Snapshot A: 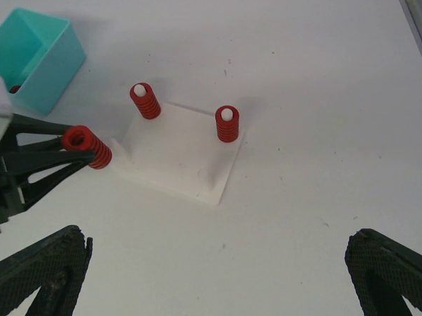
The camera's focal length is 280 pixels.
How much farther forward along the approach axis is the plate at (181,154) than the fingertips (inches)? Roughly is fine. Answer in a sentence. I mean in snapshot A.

The fingertips would draw even with the plate at (181,154) after a forward move of 11 in.

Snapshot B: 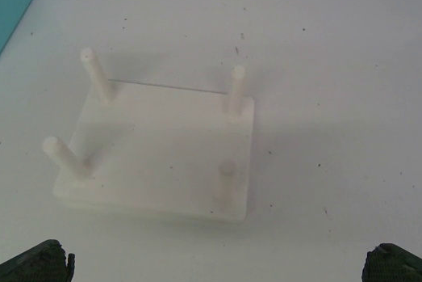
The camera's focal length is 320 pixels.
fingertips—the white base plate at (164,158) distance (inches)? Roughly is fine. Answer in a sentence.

From the end effector fingertips to the white base plate at (164,158) it is 8 in.

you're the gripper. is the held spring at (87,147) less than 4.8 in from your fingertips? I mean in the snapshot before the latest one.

no

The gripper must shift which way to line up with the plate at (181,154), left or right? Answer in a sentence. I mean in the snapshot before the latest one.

To line up with the plate at (181,154), the gripper must shift left.

